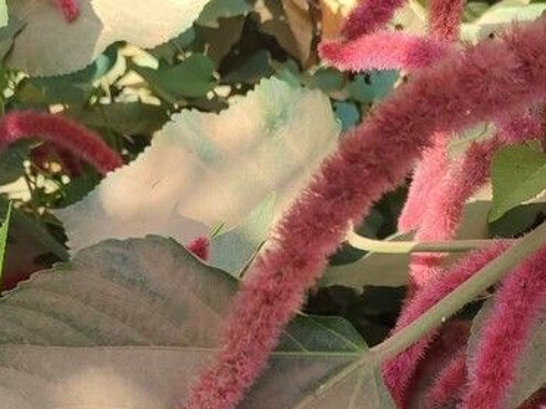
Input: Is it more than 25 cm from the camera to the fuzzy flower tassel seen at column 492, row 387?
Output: Yes.
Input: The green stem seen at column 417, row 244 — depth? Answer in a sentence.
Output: Relative to the camera, the green stem seen at column 417, row 244 sits at a depth of 54 cm.
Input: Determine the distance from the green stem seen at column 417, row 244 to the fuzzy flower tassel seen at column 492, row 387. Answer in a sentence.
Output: A string stretched from the green stem seen at column 417, row 244 to the fuzzy flower tassel seen at column 492, row 387 would measure 7 cm.
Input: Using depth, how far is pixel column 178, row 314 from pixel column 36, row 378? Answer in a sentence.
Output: Going straight from pixel column 178, row 314 to pixel column 36, row 378 covers 5 cm.
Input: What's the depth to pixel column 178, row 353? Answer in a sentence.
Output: The estimated depth of pixel column 178, row 353 from the camera is 50 cm.
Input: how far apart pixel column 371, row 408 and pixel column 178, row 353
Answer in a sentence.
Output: As the crow flies, pixel column 371, row 408 to pixel column 178, row 353 is 7 cm.
